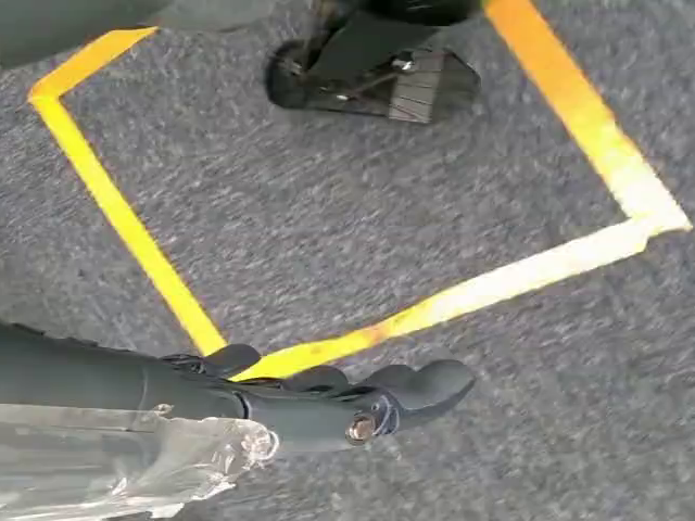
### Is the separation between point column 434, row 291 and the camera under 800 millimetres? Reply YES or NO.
YES

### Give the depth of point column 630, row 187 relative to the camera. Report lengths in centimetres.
Somewhere near 35.8 centimetres.

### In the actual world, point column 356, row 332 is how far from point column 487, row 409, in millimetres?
Straight line: 129 millimetres.

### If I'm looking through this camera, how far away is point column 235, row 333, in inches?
Around 18.0 inches.

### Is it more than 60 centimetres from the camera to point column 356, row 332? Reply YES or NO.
NO

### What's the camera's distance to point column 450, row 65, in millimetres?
I'd estimate 370 millimetres.

